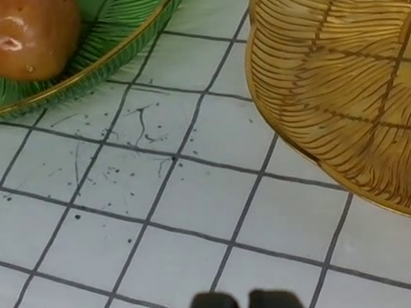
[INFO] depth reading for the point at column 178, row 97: 472 mm
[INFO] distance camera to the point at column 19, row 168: 482 mm
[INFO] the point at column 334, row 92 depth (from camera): 436 mm
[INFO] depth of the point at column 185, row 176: 440 mm
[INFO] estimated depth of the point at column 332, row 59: 449 mm
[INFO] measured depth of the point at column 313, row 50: 453 mm
